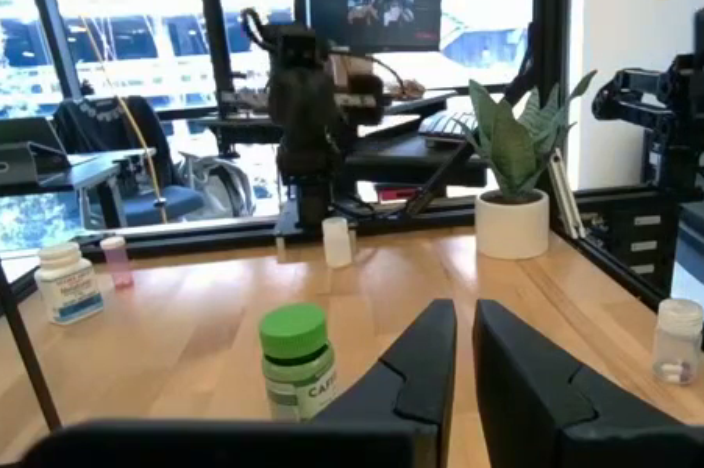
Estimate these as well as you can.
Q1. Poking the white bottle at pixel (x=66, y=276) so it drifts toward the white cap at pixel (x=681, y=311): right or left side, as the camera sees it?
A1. Left

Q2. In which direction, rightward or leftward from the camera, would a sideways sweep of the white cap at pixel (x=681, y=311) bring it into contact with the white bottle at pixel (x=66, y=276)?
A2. Leftward

